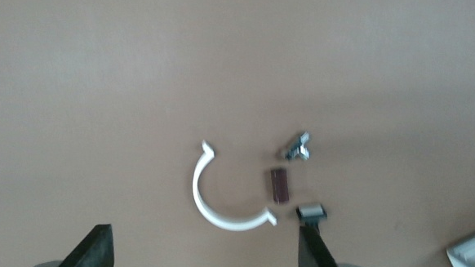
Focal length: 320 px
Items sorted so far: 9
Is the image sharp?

No, it is somewhat soft and low in resolution.

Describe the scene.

A few small items lie on a plain brownish-grey surface, including a white curved piece, a small dark reddish-brown block and a shiny metallic piece. Dark gripper fingers show at the bottom edge, with a small dark item with a pale top near the right one. Part of a light-coloured object is visible at the lower right edge.

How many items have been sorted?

So far, 9 items have been sorted.

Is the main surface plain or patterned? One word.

Plain

if the hand moves 80 cm straight ahead, does it still fall short of the white curved clip at (211, 215)
True or false?

false

